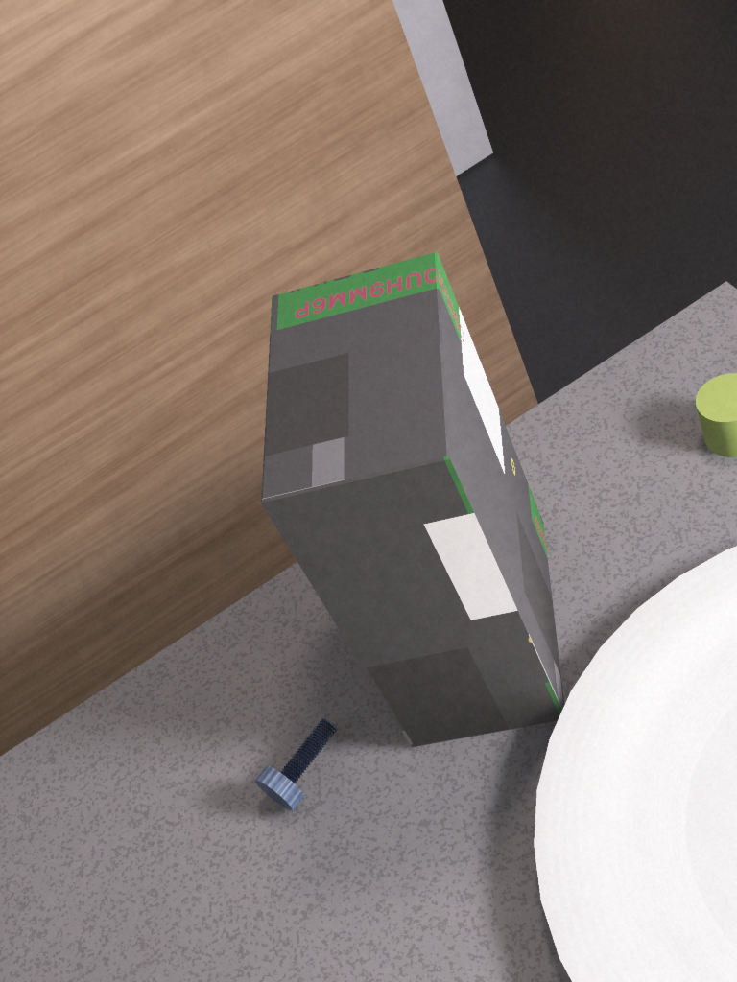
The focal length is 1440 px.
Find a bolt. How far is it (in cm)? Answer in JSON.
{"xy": [295, 768], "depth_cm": 56.7}
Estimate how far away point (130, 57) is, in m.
0.855
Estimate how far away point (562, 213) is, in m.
1.793
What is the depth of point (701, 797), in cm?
51.2
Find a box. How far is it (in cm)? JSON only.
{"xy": [410, 502], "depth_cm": 45.6}
